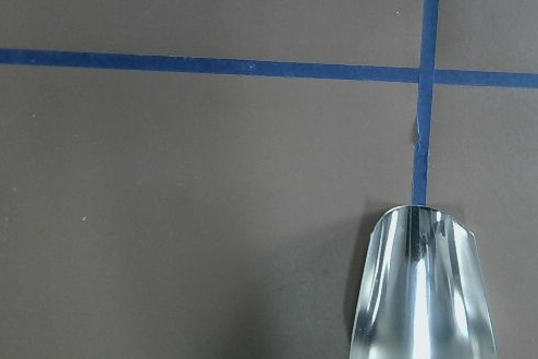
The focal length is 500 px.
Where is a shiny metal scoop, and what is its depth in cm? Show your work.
Position in the image: (423, 337)
Opposite edges: (358, 301), (486, 301)
Size in pixels = 486 - 358 = 128 px
Real size: about 8.6 cm
Depth = focal length * real size / size in pixels = 500 * 8.6 / 128 = 33.6 cm
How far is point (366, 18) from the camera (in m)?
0.338
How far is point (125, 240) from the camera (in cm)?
33.8
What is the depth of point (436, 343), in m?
0.331
